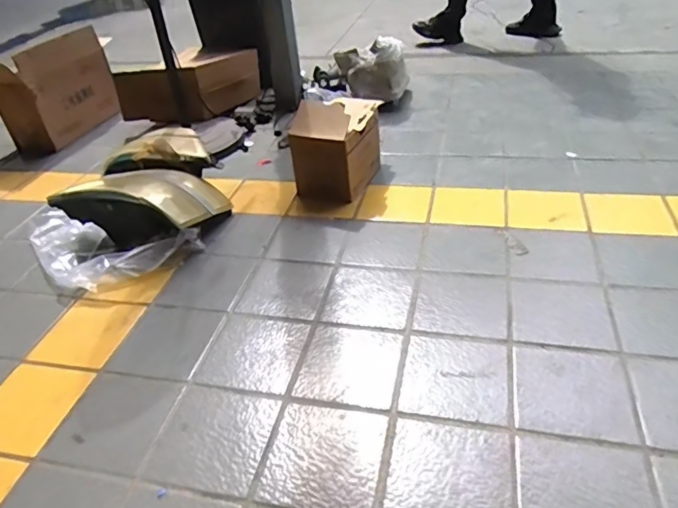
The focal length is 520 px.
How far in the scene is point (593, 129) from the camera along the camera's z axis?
1721mm

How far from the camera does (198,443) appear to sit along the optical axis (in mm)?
931

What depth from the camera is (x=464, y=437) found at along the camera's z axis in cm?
88.8

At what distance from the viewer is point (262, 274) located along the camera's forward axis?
50.50 inches

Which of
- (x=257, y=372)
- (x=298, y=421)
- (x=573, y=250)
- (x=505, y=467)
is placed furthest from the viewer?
(x=573, y=250)

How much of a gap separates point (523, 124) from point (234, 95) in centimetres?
109.0

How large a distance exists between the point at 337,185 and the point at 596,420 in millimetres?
878

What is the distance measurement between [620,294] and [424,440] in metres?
0.575

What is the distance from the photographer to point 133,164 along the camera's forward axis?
1.476m

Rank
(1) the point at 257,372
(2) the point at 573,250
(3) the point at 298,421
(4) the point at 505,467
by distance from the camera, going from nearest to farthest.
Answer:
(4) the point at 505,467 → (3) the point at 298,421 → (1) the point at 257,372 → (2) the point at 573,250

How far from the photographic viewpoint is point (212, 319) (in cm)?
116.6

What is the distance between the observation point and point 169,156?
1476 mm

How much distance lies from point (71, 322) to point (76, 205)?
36.0cm

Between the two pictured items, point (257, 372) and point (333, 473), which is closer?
point (333, 473)

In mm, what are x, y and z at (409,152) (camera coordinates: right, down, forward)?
(230, -328, 1685)

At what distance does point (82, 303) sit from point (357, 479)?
2.726 feet

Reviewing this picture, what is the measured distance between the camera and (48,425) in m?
0.994

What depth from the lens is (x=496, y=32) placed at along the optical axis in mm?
2639

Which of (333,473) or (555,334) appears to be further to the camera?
(555,334)

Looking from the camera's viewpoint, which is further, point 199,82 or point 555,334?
point 199,82

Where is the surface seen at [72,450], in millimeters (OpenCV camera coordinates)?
(-485, 358, 945)

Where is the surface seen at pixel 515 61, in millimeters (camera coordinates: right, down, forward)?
(760, -827, 2237)

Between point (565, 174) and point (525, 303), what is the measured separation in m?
0.588
